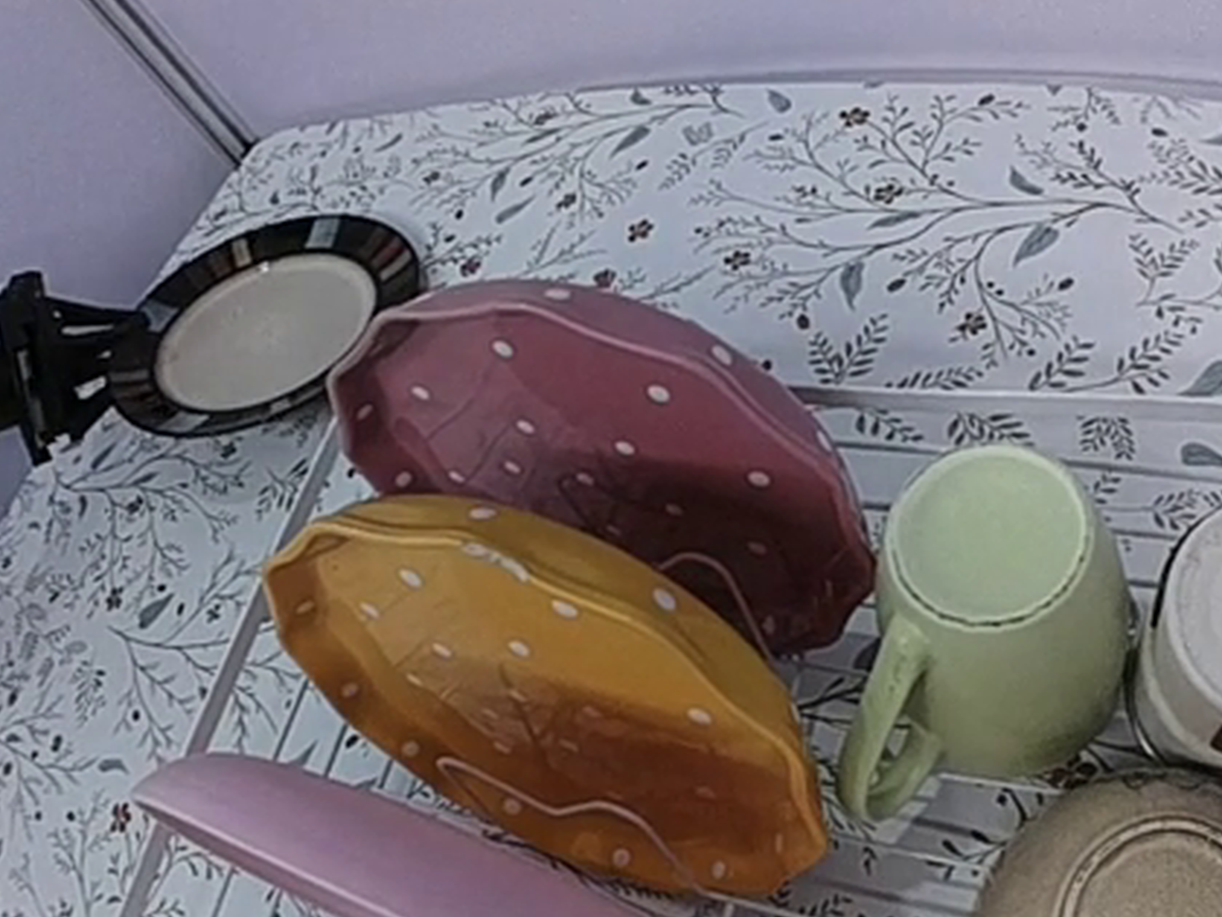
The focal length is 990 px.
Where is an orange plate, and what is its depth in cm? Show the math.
Position in the image: (533, 668)
Endpoints: (298, 538), (823, 839)
Size in the image = √((823 − 298)² + (839 − 538)²) = 605 px
True size ≈ 17.1 cm
Depth = focal length × true size ÷ size in the image = 990 × 17.1 ÷ 605 = 28.0 cm
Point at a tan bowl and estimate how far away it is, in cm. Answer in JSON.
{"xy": [1153, 886], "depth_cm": 21.9}
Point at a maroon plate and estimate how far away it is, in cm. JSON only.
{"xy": [586, 406], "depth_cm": 30.5}
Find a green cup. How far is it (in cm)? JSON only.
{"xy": [1005, 601], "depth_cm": 23.4}
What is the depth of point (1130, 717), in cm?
29.5
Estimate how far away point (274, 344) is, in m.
0.653
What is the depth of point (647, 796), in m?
0.312
